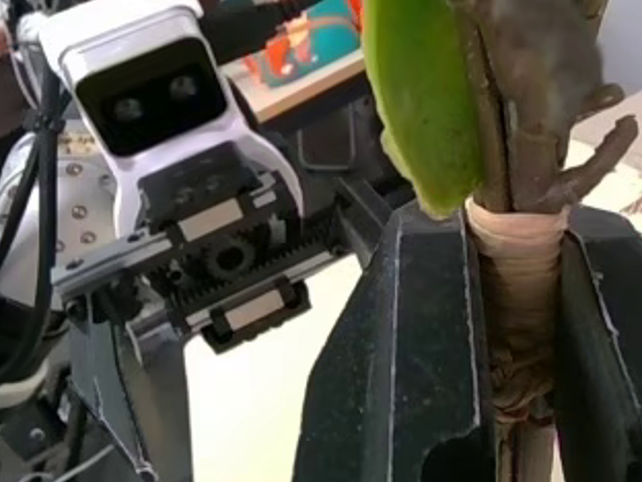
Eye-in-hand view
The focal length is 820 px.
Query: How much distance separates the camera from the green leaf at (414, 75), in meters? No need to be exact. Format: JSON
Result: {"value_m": 0.07}
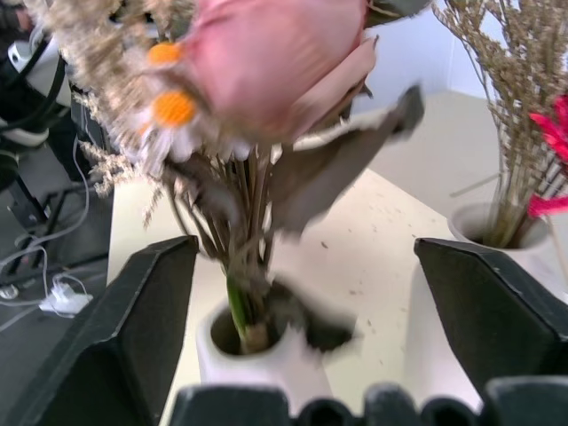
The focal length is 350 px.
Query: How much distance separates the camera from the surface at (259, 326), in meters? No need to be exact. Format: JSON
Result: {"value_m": 0.14}
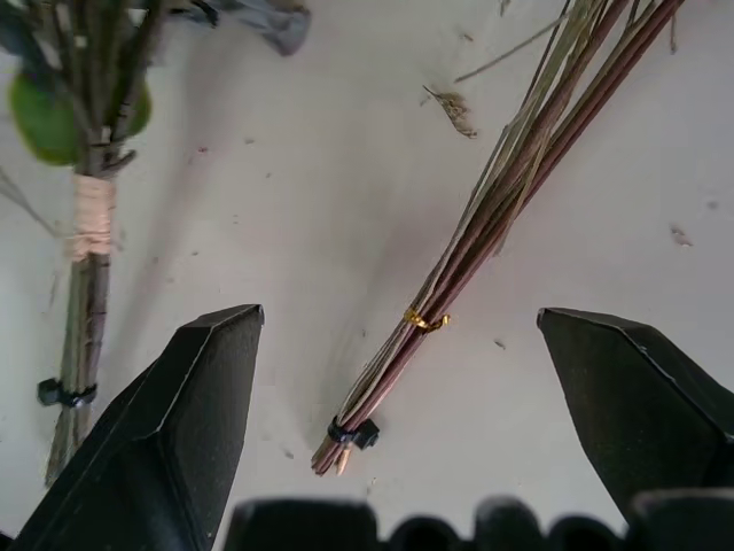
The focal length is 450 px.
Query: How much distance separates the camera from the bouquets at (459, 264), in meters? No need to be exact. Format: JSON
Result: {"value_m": 0.13}
